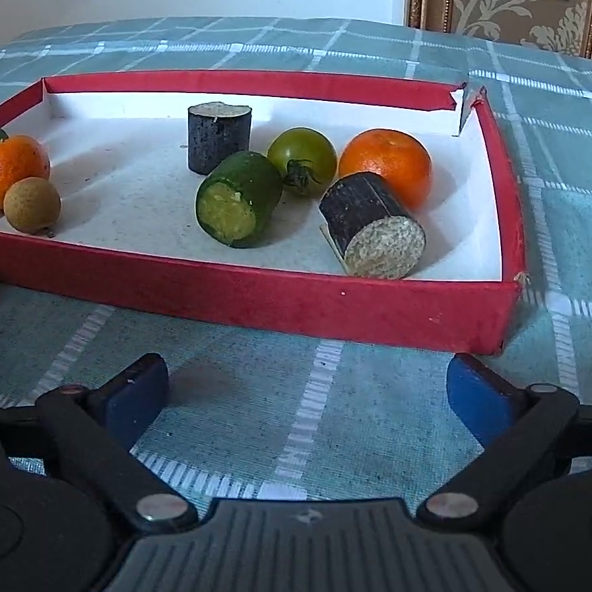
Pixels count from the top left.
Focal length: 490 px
> For a two-finger grasp, how wide is the cut cucumber at pixel (237, 198)? In millimeters, please. Number only.
33
> which one is more distant the red tray at pixel (90, 130) or the cut cucumber at pixel (237, 198)
red tray
